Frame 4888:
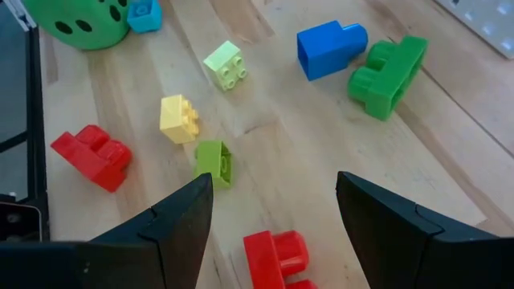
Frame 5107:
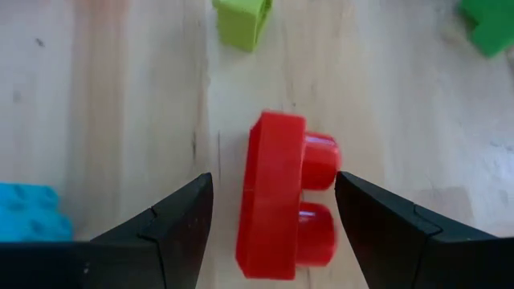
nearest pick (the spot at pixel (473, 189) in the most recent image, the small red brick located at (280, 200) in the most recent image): the small red brick located at (280, 200) in the most recent image
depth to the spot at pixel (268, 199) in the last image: 99 mm
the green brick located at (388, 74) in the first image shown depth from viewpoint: 198 mm
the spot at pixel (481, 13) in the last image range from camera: 145 mm
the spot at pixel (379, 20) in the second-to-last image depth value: 260 mm
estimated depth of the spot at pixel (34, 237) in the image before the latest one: 214 mm
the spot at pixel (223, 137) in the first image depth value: 240 mm
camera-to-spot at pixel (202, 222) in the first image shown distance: 88 mm
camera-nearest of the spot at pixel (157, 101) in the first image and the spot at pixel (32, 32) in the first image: the spot at pixel (157, 101) in the first image
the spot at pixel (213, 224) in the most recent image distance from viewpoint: 127 mm
